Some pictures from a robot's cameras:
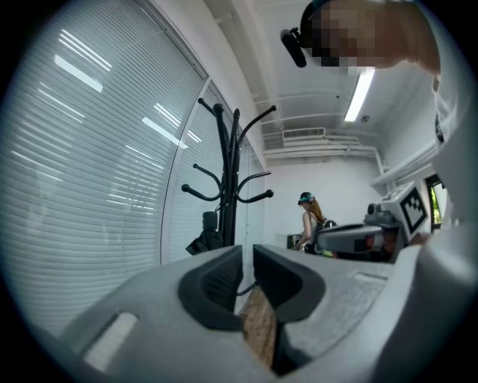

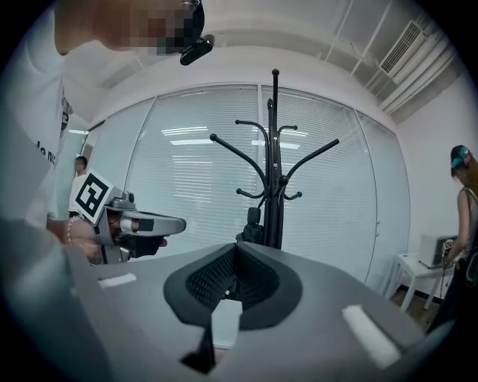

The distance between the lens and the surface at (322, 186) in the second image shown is seventy-nine centimetres.
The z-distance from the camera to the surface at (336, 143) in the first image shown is two hundred twenty-six centimetres.
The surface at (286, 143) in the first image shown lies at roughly two hundred fifty-eight centimetres from the camera.
